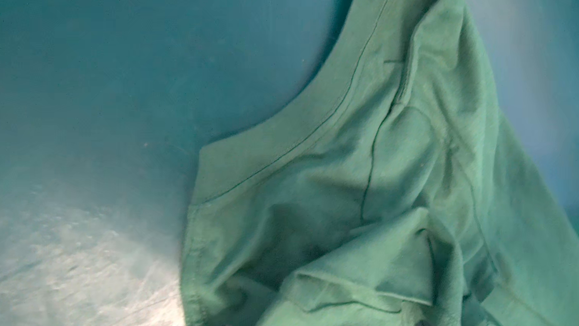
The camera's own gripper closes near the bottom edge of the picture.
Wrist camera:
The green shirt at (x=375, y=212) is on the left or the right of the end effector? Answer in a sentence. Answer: To bring the tool in line with the green shirt at (x=375, y=212), nudge it right.
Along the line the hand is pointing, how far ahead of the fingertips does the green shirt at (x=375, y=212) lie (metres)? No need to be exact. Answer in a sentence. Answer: The green shirt at (x=375, y=212) lies ahead of the gripper tips, along the gripper axis, by 0.10 m.
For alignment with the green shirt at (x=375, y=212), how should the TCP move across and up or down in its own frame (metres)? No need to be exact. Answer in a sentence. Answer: The in-plane displacement from the gripper axis to the green shirt at (x=375, y=212) amounts to 0.04 m to the right and 0.02 m down.
